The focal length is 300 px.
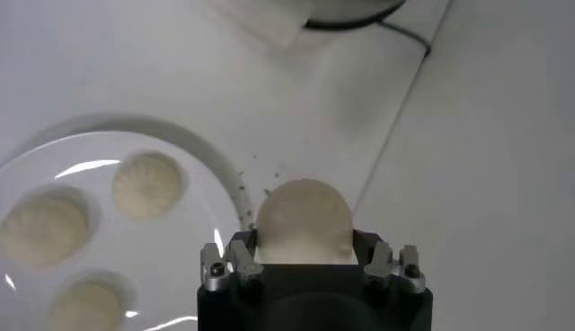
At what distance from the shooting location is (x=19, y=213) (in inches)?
12.59

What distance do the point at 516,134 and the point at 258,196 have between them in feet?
1.81

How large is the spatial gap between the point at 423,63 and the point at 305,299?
502 mm

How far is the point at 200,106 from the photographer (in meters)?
0.41

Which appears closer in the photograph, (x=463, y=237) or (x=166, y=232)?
(x=166, y=232)

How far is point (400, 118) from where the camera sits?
1.676 ft

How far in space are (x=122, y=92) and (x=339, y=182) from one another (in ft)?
1.11

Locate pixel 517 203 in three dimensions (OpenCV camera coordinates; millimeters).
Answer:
(488, 79, 629)

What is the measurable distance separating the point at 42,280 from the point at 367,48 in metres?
0.56

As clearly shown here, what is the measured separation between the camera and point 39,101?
1.140 ft

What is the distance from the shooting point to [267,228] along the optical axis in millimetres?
227

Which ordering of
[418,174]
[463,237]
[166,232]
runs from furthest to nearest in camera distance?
1. [463,237]
2. [418,174]
3. [166,232]

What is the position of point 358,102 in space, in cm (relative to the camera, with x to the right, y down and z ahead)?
(11.0, -10.4, 48.1)

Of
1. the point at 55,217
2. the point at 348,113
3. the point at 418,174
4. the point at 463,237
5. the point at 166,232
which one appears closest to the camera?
the point at 55,217

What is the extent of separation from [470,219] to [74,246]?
66.9 centimetres

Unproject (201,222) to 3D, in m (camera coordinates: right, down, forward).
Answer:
(-0.126, 0.079, 0.415)

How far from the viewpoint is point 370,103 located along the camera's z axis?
48.9cm

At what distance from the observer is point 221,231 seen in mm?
419

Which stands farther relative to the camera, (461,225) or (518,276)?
(518,276)

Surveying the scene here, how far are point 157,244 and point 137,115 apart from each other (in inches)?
6.92

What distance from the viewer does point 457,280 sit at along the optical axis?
601mm

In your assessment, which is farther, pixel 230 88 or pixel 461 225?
pixel 461 225

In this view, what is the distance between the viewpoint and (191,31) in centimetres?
39.0
